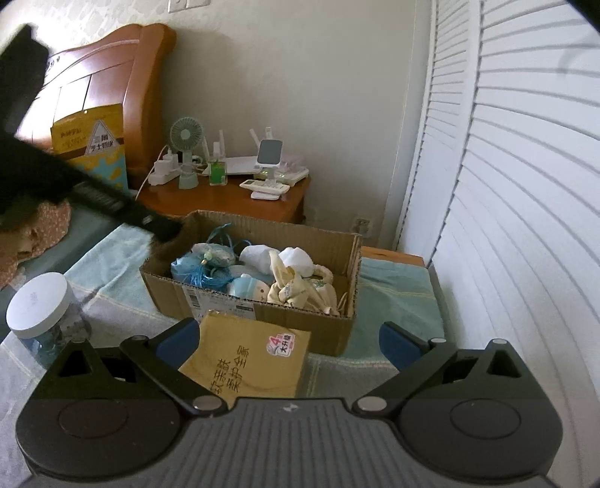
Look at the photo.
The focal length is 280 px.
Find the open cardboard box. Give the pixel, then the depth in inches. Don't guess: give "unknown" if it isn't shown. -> [328, 330], 9.8 inches
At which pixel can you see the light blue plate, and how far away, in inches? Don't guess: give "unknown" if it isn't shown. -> unknown
